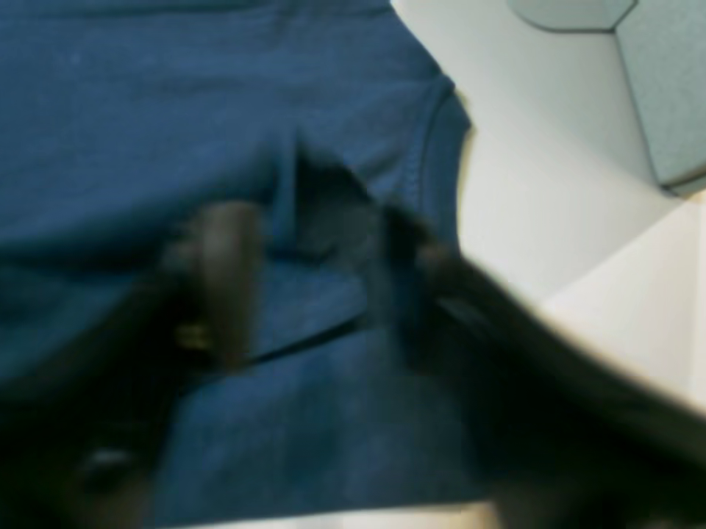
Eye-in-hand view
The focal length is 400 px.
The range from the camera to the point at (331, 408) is 6.3 in.
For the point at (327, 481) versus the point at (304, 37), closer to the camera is the point at (327, 481).
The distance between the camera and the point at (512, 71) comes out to 9.4 in.
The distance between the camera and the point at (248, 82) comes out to 8.4 in.
